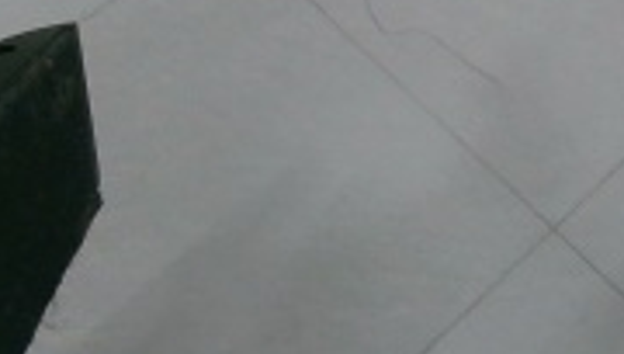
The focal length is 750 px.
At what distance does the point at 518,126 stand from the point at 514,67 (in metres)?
0.013

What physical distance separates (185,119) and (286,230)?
0.095ft

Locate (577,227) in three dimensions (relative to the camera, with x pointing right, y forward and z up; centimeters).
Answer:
(4.6, 13.0, -0.9)

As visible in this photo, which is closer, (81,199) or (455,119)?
(81,199)

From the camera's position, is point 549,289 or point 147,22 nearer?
point 549,289

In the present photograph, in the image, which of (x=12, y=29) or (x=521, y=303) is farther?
(x=12, y=29)

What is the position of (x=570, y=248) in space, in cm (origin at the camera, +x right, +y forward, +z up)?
(4.4, 12.9, -1.2)

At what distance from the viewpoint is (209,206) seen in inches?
5.23

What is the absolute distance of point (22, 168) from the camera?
3.23 inches

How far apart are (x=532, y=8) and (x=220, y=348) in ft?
0.294

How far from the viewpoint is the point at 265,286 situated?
0.416ft

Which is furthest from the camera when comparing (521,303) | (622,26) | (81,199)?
(622,26)

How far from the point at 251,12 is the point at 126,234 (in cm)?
5.1

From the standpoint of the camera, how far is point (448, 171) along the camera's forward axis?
0.135 m

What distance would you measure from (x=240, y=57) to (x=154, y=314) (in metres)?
0.052

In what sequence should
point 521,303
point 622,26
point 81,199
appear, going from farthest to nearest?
1. point 622,26
2. point 521,303
3. point 81,199

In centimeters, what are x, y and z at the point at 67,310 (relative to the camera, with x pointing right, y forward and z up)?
(-4.0, 12.5, -2.2)

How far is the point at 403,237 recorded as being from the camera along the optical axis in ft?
0.426

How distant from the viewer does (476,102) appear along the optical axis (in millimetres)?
141

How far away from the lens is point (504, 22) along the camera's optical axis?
5.84 inches

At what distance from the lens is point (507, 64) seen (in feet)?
0.473

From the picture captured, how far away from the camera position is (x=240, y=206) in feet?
0.435

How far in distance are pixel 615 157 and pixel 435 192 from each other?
0.112 ft
